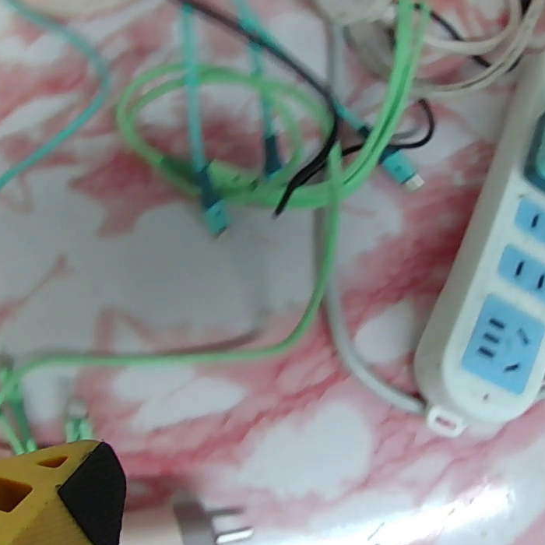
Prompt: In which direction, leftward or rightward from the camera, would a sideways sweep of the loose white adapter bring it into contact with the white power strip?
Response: rightward

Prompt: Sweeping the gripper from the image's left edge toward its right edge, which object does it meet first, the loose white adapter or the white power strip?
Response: the loose white adapter

